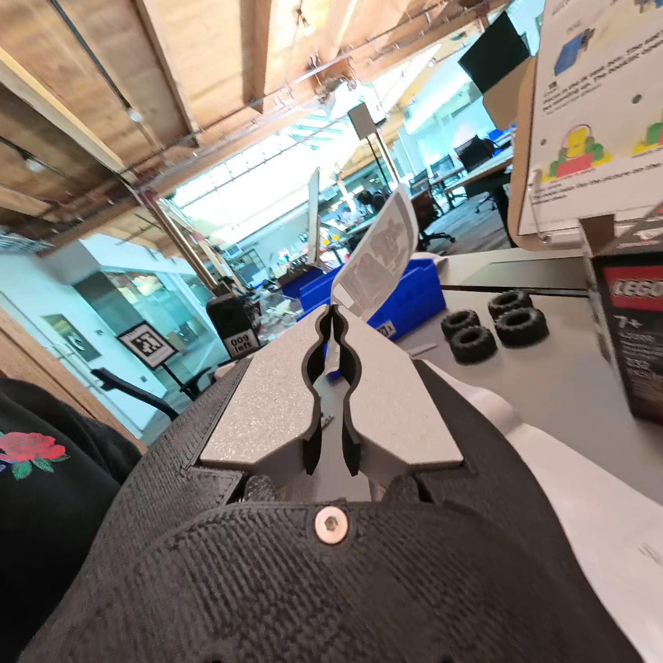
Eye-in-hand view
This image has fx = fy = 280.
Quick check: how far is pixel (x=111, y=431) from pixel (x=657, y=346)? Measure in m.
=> 0.605 metres
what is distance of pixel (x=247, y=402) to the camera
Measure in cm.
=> 7.9 centimetres
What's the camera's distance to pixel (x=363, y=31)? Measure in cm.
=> 463.8 centimetres
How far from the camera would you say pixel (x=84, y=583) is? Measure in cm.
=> 4.6 centimetres
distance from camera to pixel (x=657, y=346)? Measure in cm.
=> 17.5 centimetres
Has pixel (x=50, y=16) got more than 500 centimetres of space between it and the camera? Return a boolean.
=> false
